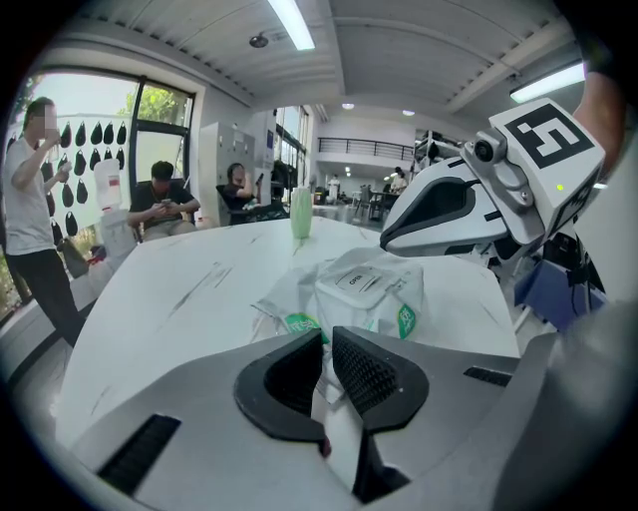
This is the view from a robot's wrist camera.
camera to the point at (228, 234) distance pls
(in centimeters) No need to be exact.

39 centimeters.

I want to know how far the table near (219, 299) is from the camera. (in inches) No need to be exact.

6 inches.

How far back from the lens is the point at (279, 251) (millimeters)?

309 millimeters.

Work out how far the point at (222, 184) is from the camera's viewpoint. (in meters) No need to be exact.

1.82 meters.

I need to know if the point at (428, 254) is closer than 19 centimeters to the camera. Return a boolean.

True

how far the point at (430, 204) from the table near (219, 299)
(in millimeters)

249 millimeters.

